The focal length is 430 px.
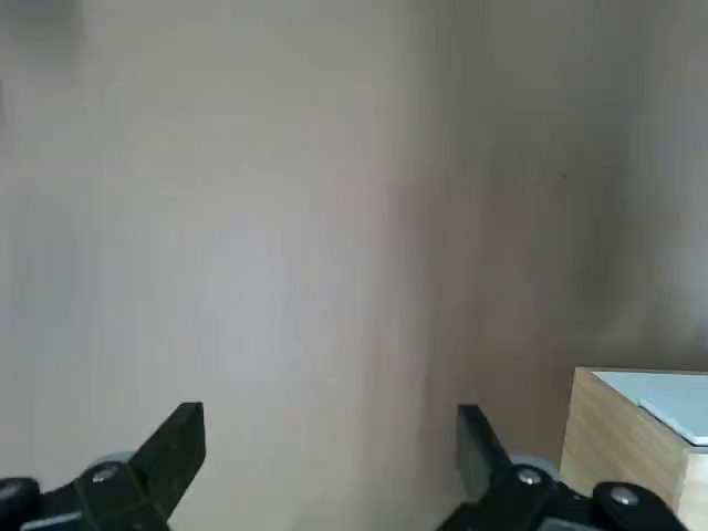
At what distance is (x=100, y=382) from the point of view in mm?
598

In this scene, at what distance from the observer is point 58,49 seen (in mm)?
520

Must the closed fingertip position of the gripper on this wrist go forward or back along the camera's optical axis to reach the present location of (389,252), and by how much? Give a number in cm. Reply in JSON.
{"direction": "forward", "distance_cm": 41.7}

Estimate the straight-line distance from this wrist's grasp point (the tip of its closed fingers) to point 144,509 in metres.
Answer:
0.084

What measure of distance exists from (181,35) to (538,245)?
0.525 meters

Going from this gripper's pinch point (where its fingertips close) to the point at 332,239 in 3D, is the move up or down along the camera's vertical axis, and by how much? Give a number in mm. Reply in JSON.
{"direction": "up", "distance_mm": 93}

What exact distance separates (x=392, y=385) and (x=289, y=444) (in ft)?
0.568

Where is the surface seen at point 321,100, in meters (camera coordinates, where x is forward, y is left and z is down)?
(0.536, 0.043, -0.215)

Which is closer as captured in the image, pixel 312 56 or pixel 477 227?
pixel 312 56

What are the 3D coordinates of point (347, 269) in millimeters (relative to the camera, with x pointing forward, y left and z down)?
(576, 11, -3)

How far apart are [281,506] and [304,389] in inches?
7.51

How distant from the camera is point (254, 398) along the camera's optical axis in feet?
1.989

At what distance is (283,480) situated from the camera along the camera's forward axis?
2.067 feet

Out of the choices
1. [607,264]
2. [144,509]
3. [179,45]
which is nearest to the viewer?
[144,509]

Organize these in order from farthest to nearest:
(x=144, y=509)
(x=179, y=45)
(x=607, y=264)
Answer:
(x=607, y=264)
(x=179, y=45)
(x=144, y=509)

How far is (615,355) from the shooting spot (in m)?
0.604

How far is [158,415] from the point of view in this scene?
1.995 feet

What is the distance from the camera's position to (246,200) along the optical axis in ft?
1.827

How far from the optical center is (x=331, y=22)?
0.520 meters

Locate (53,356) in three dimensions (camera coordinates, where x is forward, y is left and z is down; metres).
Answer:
(0.589, 0.419, 0.118)

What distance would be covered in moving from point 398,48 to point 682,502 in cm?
57.7

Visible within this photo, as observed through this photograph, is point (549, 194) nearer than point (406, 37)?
No

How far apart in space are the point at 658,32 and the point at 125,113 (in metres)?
0.671

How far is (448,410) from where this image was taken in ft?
2.016

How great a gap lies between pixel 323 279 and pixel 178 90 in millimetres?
299

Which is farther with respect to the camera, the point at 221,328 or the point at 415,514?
the point at 415,514

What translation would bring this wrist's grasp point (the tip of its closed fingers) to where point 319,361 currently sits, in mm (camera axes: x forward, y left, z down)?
(442, 43, 74)
